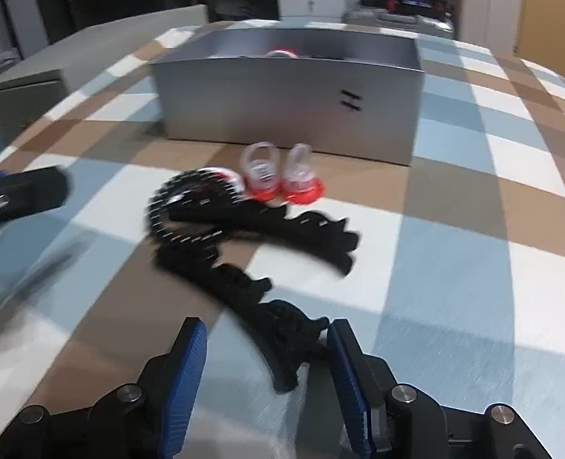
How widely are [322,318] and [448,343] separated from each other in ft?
0.177

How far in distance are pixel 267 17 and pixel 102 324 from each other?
6.466 feet

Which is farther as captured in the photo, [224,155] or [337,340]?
[224,155]

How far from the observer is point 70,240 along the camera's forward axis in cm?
17.7

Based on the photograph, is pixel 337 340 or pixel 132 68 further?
pixel 132 68

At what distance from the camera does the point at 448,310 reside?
132 millimetres

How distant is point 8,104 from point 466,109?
29.68 inches

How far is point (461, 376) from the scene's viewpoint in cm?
11.1

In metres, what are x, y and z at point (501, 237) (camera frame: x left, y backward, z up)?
(-0.120, -0.159, -0.003)

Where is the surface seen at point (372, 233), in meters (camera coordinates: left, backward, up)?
(-0.045, -0.166, -0.002)

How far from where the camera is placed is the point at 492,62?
0.387 meters

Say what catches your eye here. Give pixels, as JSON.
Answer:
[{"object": "black beaded bracelet", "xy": [176, 220]}]

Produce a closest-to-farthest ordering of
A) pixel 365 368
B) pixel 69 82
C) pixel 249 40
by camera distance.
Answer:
1. pixel 365 368
2. pixel 249 40
3. pixel 69 82

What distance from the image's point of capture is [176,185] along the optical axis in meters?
0.185

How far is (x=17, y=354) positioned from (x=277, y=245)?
14.5cm

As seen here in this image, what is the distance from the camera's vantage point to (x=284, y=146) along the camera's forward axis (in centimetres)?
22.4

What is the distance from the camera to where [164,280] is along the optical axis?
15.3 centimetres

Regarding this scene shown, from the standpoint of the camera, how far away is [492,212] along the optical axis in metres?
0.172
